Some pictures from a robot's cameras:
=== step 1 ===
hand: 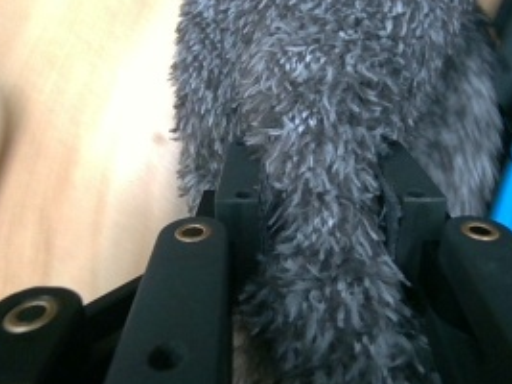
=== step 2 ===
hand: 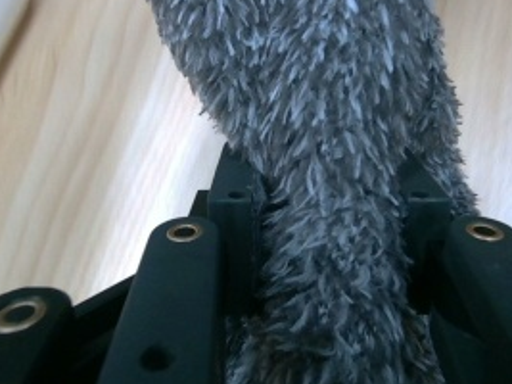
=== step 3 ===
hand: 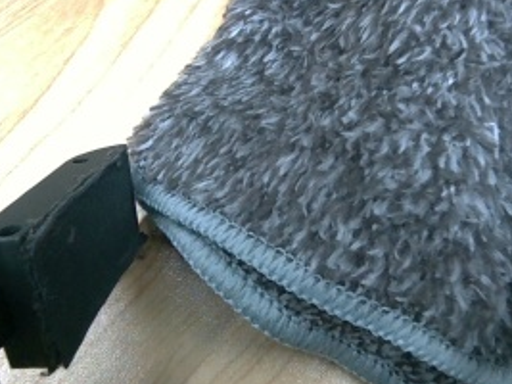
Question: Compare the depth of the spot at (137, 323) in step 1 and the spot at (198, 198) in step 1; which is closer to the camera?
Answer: spot at (137, 323) in step 1

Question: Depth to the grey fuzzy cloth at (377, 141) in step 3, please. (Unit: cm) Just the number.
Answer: 9.6

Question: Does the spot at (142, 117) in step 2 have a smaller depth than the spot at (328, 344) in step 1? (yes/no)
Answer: No.

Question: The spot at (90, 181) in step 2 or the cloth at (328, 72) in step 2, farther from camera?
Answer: spot at (90, 181) in step 2

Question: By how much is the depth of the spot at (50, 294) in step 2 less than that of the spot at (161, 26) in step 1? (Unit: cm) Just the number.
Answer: 9.8

